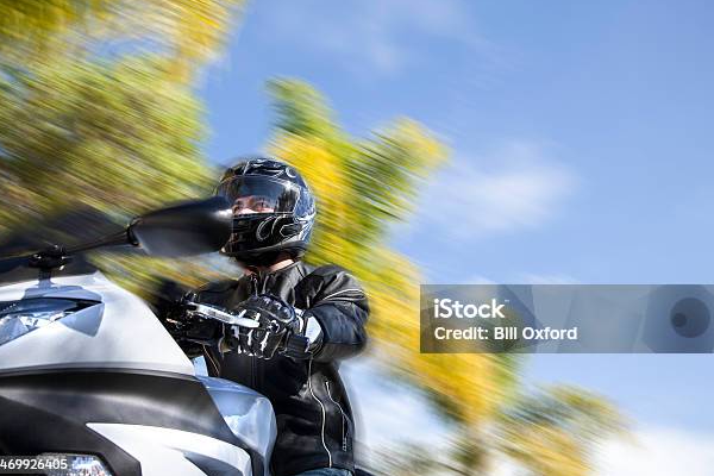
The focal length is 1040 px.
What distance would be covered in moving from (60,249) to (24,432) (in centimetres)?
35

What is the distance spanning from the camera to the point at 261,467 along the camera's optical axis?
2.08 meters

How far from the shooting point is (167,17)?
6.71 m

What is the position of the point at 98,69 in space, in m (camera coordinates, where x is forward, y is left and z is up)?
(6.41, 1.60, 1.04)

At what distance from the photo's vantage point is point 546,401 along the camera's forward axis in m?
10.3

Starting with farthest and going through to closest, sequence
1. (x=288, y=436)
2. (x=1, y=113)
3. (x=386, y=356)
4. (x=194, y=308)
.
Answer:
1. (x=386, y=356)
2. (x=1, y=113)
3. (x=288, y=436)
4. (x=194, y=308)

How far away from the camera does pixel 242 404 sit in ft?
6.75

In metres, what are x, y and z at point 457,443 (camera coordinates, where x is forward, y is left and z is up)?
(9.05, -0.88, -1.79)

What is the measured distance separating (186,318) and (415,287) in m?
6.29

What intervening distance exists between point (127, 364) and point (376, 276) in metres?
6.59

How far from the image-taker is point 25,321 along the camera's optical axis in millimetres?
1738

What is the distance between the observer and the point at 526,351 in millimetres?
9808

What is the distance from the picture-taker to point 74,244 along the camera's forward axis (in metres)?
1.95

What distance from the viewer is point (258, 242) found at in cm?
280

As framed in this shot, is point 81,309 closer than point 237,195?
Yes

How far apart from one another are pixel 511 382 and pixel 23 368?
27.2 ft

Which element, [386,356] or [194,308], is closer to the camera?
[194,308]

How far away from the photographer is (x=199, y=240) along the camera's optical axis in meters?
1.84

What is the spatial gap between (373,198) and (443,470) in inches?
97.4

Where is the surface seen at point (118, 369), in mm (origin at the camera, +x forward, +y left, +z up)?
(1819, 419, -231)

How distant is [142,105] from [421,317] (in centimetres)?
303

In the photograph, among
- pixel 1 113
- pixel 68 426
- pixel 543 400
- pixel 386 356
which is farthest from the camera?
pixel 543 400

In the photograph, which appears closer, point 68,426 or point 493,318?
point 68,426
